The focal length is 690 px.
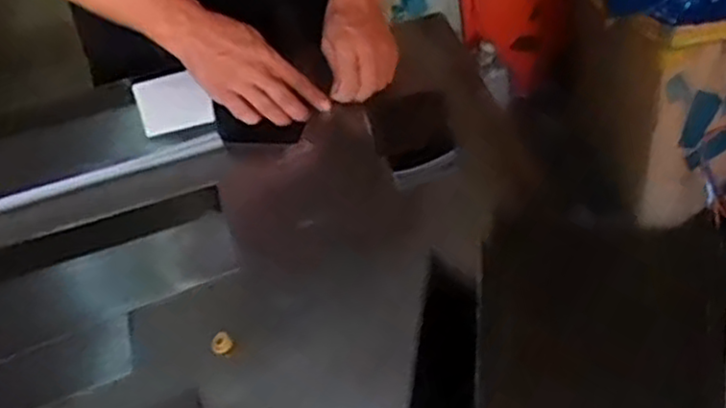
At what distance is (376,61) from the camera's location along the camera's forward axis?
85.4cm

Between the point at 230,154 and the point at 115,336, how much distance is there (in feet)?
0.81

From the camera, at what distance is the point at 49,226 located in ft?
2.83

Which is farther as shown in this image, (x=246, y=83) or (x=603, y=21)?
(x=603, y=21)

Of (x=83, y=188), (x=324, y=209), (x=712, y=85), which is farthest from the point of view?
(x=712, y=85)

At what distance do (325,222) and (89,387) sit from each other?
0.867ft

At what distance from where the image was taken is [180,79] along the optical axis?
2.935ft

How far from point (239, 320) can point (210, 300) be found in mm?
41

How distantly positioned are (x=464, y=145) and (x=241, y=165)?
255 millimetres

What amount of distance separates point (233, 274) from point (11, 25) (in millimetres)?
1997

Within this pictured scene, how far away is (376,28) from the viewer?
2.875 ft

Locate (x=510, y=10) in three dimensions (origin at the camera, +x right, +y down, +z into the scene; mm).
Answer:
(377, -484, 1751)

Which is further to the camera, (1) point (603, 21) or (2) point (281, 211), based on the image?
(1) point (603, 21)

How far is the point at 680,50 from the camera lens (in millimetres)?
1199

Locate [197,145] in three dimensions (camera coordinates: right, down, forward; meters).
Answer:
(-0.177, -0.062, 0.876)

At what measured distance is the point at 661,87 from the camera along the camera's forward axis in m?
1.28

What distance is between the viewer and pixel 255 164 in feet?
2.82

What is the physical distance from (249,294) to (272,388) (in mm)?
120

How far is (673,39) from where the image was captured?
1.19 metres

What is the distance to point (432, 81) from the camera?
83.2 centimetres

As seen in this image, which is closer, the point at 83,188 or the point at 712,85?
the point at 83,188

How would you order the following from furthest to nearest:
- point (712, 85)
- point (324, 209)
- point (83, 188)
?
point (712, 85)
point (83, 188)
point (324, 209)

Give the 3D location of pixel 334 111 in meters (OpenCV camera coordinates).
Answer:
(-0.026, -0.111, 0.908)
